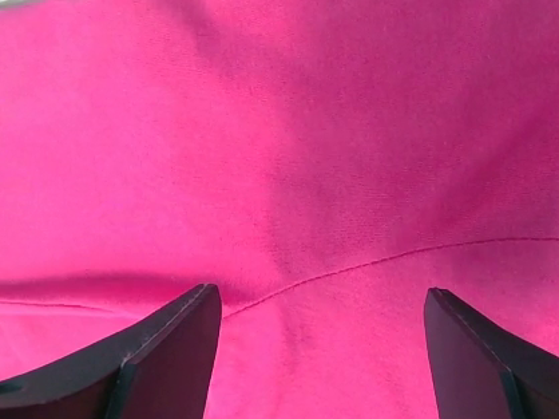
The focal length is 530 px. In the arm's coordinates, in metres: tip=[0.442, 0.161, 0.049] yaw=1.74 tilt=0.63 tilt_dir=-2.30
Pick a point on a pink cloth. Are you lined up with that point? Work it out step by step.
Pink cloth: pixel (343, 115)
Where the gripper would land if lowered straight down: (353, 261)
Offset right in the image ≈ -0.004 m
Offset up in the image ≈ 0.047 m
Image right, in the arm's axes = (cos(yaw), sin(yaw)) = (cos(1.74), sin(1.74)) = (-0.168, 0.986)
Image up, in the arm's axes = (-sin(yaw), cos(yaw)) = (-0.986, -0.168)
Move = offset right × image right + offset up × image up = -0.004 × (-0.168, 0.986) + 0.047 × (-0.986, -0.168) = (-0.046, -0.012) m
Target = tip + move = (0.442, 0.161) + (-0.046, -0.012) = (0.396, 0.149) m
Distance to move = √((-0.046)² + (-0.012)²) = 0.048 m
Lined up (within 0.02 m)? 0.048 ≥ 0.02, so no
